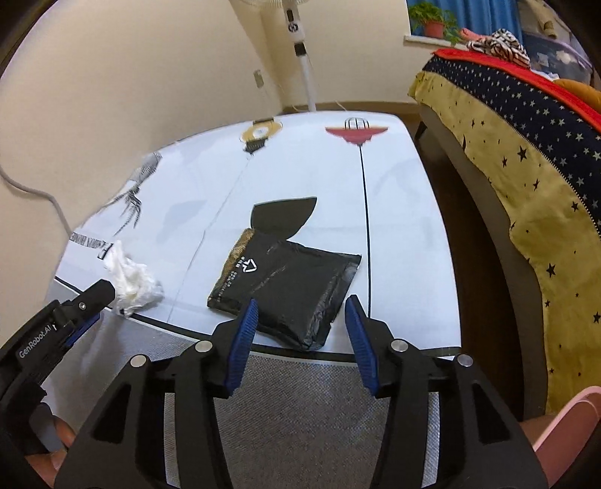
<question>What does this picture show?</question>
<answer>A gripper reaches towards a surface with a white printed cover, where a black plastic packet and a crumpled white tissue lie, next to a bed with a star-patterned cover.</answer>
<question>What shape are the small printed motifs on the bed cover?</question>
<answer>They are star-shaped.</answer>
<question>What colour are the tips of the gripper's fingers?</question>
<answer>The fingertips are blue.</answer>
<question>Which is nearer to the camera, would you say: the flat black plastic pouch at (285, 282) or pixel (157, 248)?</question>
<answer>The closer one is the flat black plastic pouch at (285, 282).</answer>
